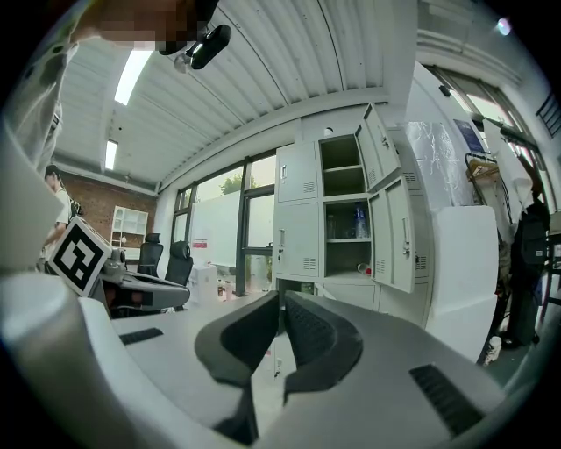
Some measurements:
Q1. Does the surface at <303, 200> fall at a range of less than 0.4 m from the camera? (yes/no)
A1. no

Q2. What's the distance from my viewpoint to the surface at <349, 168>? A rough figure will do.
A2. 0.73 m

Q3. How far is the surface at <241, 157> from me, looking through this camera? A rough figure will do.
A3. 2.11 m

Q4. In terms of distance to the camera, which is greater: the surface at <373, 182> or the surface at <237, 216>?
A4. the surface at <237, 216>

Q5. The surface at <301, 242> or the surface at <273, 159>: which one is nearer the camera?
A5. the surface at <301, 242>

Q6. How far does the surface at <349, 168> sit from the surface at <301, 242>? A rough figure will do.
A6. 0.54 m

